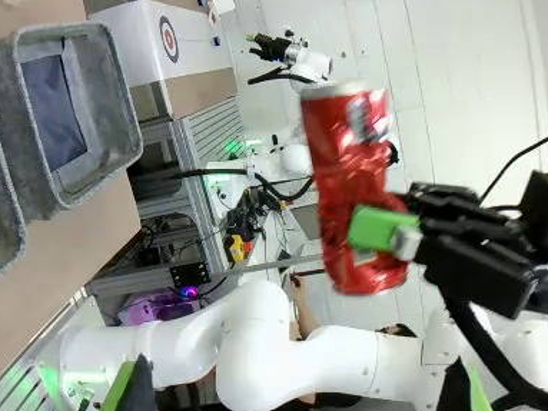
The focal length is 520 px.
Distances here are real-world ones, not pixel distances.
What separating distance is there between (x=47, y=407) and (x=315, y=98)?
73.6cm

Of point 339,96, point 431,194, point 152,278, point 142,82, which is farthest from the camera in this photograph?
point 152,278

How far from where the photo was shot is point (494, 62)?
10.179 ft

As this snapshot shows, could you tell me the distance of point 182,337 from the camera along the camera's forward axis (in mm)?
812

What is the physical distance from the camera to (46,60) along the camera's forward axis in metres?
0.698

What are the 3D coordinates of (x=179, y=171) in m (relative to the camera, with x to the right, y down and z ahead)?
(-0.344, -0.128, 1.882)

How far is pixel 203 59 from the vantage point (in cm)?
225.5

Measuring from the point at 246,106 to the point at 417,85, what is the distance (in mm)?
1105

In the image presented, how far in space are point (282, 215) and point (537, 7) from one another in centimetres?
207.8

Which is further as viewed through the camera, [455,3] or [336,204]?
[455,3]

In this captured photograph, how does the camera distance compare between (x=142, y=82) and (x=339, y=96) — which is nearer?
(x=339, y=96)

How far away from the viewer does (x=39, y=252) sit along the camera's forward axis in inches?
24.73

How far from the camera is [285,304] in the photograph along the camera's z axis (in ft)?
2.844

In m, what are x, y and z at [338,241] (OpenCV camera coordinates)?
(0.038, 0.021, 0.306)

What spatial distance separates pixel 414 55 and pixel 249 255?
1860 mm

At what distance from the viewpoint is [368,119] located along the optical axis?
0.274 m

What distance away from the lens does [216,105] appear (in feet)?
7.746

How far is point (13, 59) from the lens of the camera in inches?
19.51

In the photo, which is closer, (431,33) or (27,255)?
(27,255)

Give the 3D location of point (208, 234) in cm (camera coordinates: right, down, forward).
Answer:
(-24.6, 10.5, 193.2)

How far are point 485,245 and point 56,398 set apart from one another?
29.75 inches

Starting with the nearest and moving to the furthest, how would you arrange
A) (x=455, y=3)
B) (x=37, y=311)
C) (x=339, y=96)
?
(x=339, y=96) < (x=37, y=311) < (x=455, y=3)

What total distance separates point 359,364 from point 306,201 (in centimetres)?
199.3
